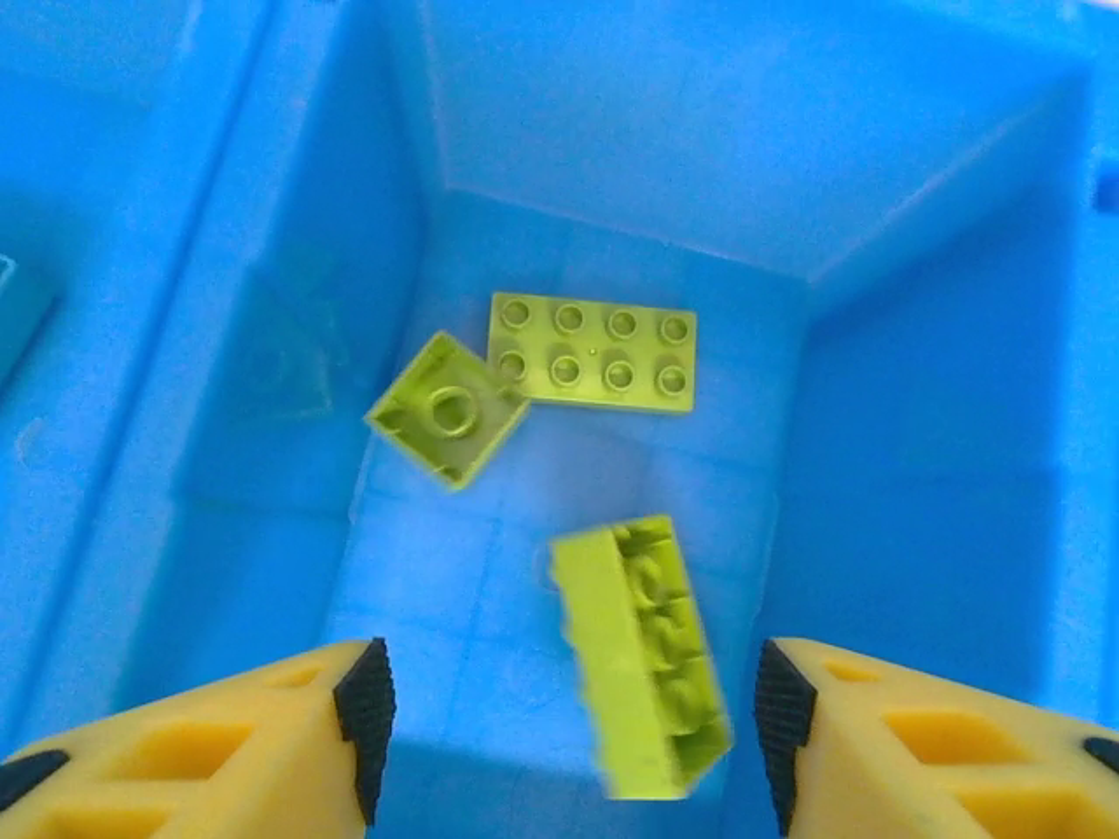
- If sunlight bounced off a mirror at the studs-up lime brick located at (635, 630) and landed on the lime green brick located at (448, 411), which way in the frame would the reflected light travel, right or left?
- Left.
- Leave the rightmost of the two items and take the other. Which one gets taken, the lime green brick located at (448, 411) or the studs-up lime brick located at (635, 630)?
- The lime green brick.
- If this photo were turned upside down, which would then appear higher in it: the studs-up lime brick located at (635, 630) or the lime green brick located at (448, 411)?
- The studs-up lime brick.
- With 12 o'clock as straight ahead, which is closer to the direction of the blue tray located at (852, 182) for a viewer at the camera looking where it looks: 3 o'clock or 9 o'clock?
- 3 o'clock.
